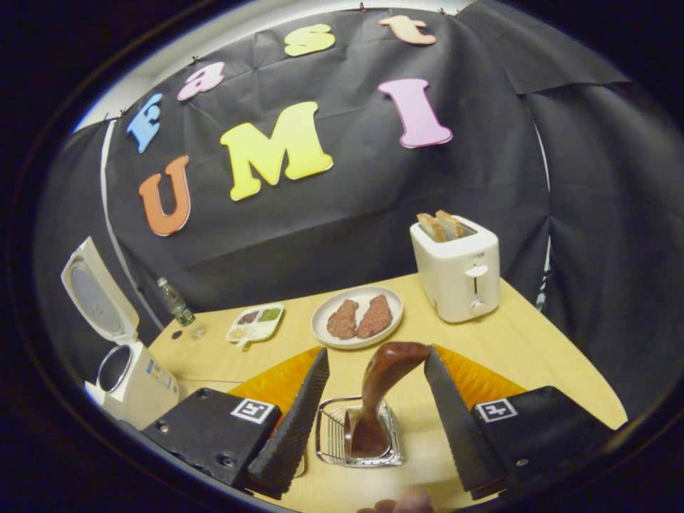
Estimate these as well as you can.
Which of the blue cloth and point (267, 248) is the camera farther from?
No blue cloth in view, so I can't say.

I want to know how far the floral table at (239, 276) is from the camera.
I can't see the floral table here.

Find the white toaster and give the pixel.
(459, 274)

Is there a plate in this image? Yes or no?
Yes

